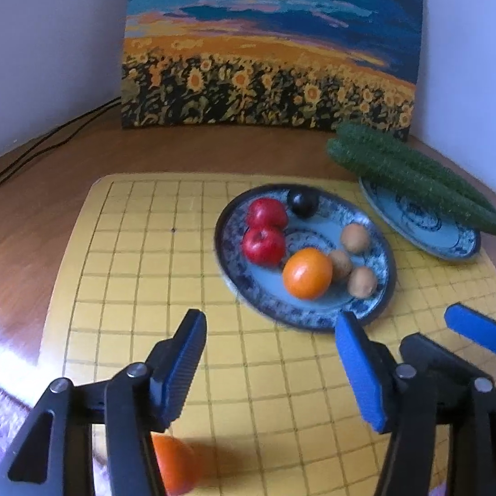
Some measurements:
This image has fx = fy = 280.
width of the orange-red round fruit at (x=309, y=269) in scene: 3.2 centimetres
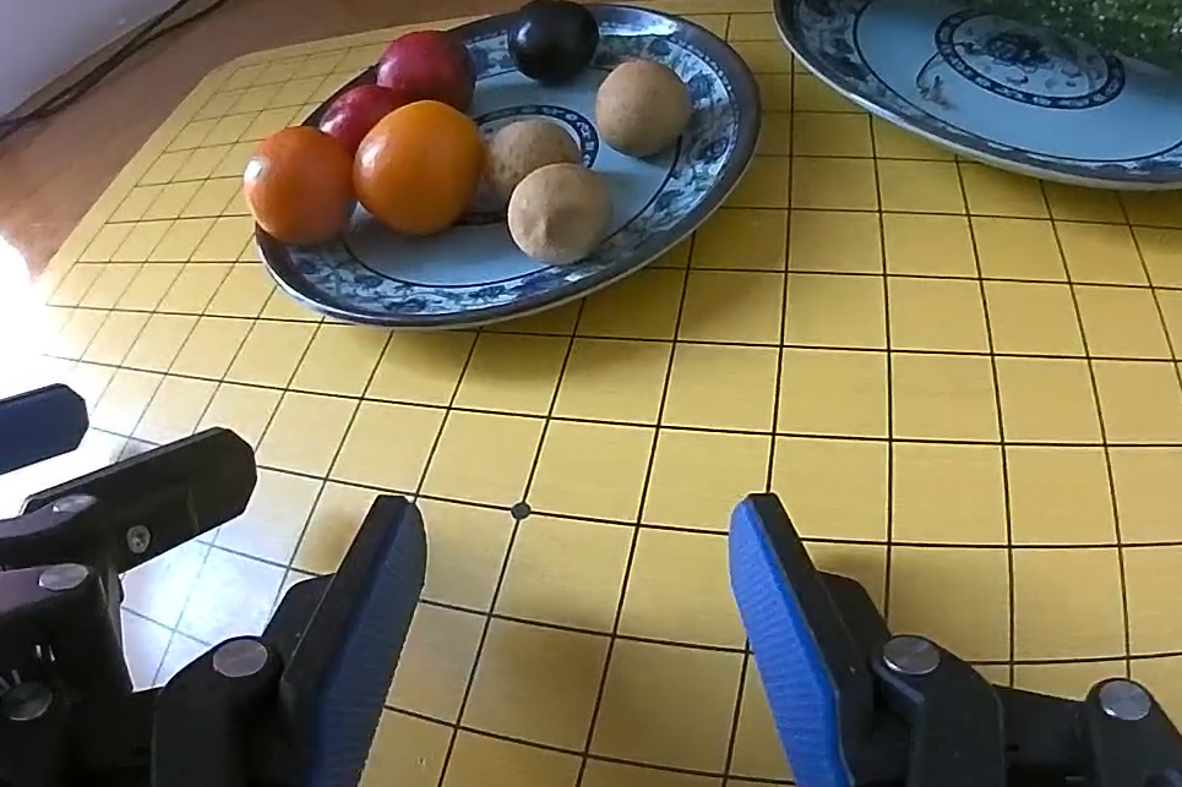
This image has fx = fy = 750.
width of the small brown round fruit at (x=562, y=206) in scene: 2.3 centimetres
